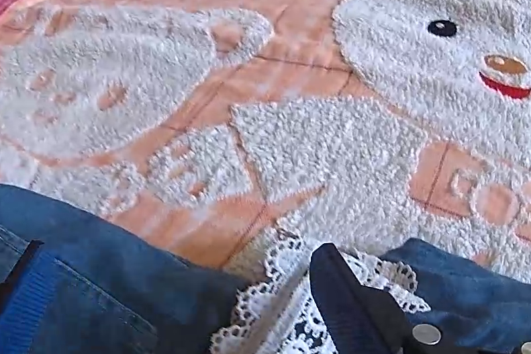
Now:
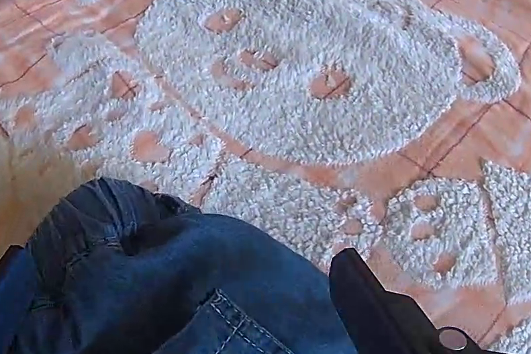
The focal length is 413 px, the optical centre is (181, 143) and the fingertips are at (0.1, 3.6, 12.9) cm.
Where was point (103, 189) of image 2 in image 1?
out of view
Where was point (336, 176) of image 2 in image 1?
[113, 156]
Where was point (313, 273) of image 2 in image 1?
[70, 210]
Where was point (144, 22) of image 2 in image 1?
out of view
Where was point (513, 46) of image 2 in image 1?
[269, 13]
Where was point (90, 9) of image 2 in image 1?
out of view
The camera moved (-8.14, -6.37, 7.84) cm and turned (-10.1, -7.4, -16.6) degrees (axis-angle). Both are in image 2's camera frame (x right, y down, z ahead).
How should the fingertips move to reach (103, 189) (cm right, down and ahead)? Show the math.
Match in image 1: out of view, so can't triangulate
Estimated depth ≈ 15.0 cm
Right of the camera = (x − centre x) × depth ÷ focal length = (103 − 181) × 15.0 ÷ 413 = -2.8 cm
Down from the camera = (y − centre y) × depth ÷ focal length = (189 − 143) × 15.0 ÷ 413 = 1.7 cm
From the fingertips = (right, down, depth) − fingertips = (-2.8, 1.7, 15.0) − (0.1, 3.6, 12.9) = (-2.9, -1.9, 2.1) cm
Between the fingers? no
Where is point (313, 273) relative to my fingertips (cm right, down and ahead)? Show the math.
Match in image 1: (70, 210)
Lens distortion: too large to triangulate
Estimated depth ≈ 13.6 cm
Right of the camera ≈ 4.7 cm
Down from the camera ≈ 4.6 cm
From the fingertips = (right, down, depth) − fingertips = (4.7, 4.6, 13.6) − (0.1, 3.6, 12.9) = (4.6, 1.0, 0.7) cm
Between the fingers? maybe
